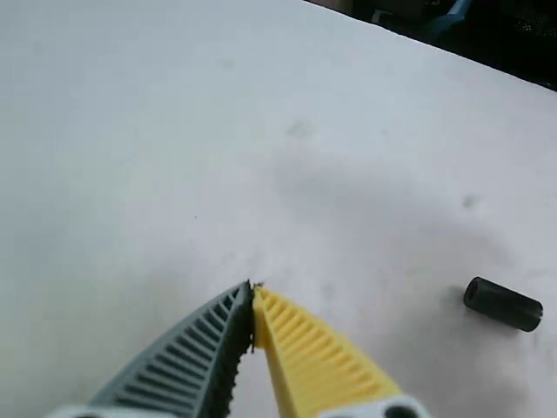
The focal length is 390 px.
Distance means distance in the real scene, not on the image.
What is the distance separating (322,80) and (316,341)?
29.2cm

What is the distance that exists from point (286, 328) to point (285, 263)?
12.1cm

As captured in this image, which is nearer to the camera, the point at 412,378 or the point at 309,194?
the point at 412,378

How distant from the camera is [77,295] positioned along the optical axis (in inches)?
8.20

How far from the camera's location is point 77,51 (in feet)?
1.145

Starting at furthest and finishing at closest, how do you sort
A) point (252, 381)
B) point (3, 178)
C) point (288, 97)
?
point (288, 97), point (3, 178), point (252, 381)

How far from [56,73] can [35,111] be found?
0.168ft

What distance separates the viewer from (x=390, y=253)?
0.240 meters

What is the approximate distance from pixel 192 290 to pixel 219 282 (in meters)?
0.015

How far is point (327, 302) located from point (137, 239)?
11.7 centimetres

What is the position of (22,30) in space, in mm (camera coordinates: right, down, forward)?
(-241, -169, 366)

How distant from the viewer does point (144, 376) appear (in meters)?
0.086

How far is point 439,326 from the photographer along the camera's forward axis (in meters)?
0.212

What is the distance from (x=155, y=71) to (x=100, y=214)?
0.157 m

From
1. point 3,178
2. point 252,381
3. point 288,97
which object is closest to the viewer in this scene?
point 252,381

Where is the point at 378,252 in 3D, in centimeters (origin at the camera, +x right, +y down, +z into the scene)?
(6.0, 2.5, 24.0)

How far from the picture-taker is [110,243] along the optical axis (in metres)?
0.229

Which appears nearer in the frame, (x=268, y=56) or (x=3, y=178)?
(x=3, y=178)

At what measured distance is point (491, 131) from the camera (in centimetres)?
32.5

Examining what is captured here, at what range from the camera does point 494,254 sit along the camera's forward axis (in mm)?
247

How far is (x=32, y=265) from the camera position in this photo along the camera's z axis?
0.713ft

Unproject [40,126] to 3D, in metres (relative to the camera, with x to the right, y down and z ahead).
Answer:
(-0.174, -0.061, 0.287)

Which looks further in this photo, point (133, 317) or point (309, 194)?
point (309, 194)
